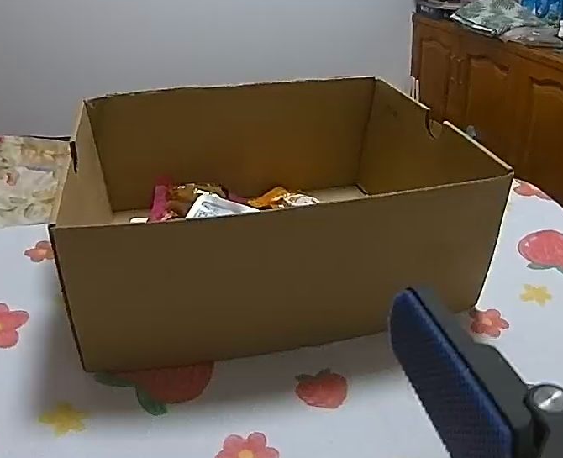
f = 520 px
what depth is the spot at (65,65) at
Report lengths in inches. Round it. 76 inches
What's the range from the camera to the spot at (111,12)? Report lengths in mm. 1879 millimeters
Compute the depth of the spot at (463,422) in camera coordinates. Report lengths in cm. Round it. 9 centimeters
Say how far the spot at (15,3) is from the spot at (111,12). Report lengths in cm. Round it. 41 centimeters
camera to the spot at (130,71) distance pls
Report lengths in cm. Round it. 203 centimeters
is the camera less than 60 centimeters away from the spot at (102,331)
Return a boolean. true
